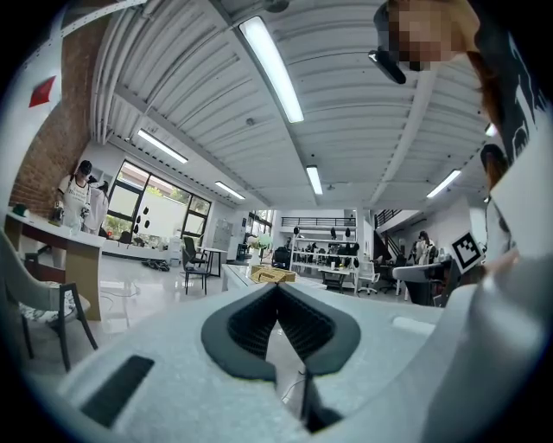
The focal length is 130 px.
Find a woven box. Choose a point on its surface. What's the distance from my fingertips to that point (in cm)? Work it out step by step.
Where the fingertips would meet: at (285, 278), depth ≈ 11.0 cm
Woven box: at (271, 273), depth ≈ 73.0 cm
Ahead = object depth − fingertip depth = 73.0 − 11.0 = 62.0 cm
Right of the fingertips ≈ -3.7 cm
Down from the fingertips ≈ 27.3 cm
Distance = √(ahead² + right² + down²) = √(62.0² + (-3.7)² + 27.3²) = 67.8 cm
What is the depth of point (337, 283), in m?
2.92
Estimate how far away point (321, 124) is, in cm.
175.9
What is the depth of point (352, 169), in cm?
267.1
